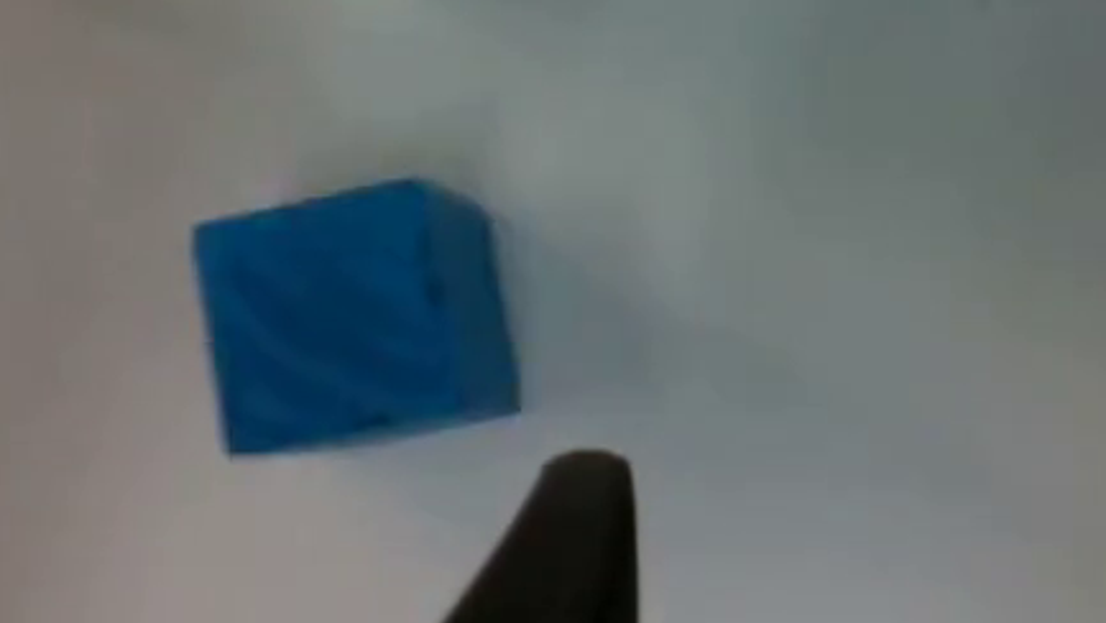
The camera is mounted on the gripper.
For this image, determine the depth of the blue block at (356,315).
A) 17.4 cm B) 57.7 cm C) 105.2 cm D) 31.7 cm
D)
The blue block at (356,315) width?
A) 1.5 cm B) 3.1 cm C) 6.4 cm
C)
